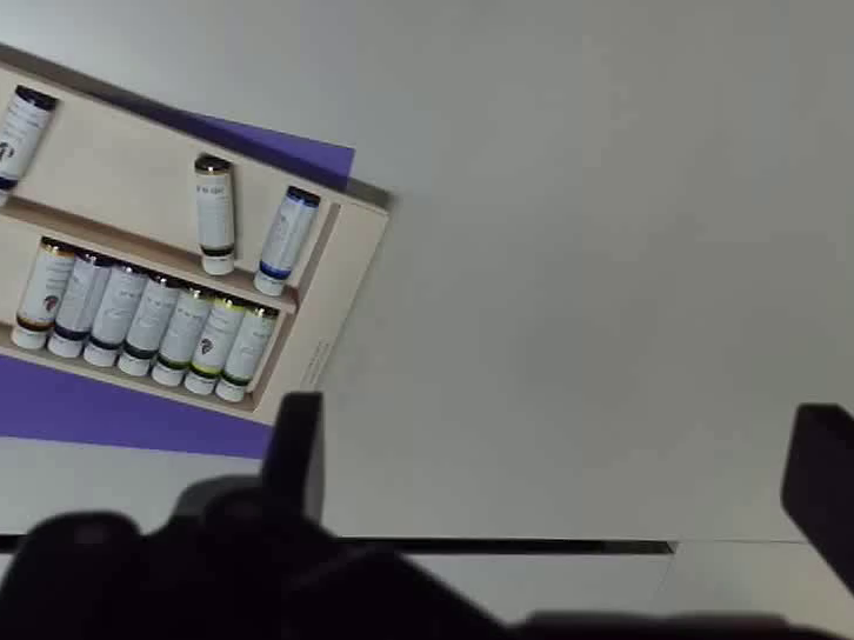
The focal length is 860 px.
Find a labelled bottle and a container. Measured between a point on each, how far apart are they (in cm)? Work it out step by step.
Labelled bottle: pixel (31, 107), depth ≈ 52.2 cm
Container: pixel (51, 270), depth ≈ 56.8 cm
Offset in the image plane ≈ 9.5 cm
Depth offset = 56.8 − 52.2 = 4.6 cm
Distance = √(offset in the image plane² + depth offset²) = √(9.5² + 4.6²) = 10.6 cm
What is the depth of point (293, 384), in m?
0.650
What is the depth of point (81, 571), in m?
0.100
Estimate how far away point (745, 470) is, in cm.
86.6
